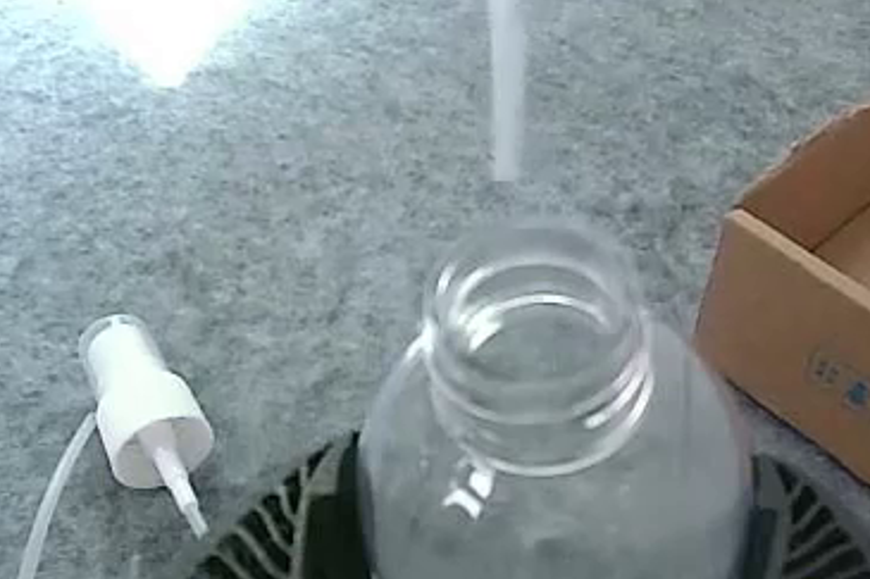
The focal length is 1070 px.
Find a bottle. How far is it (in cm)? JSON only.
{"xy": [554, 461], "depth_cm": 10.0}
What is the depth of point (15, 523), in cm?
23.6
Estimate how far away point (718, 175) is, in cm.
32.4
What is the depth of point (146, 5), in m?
0.357
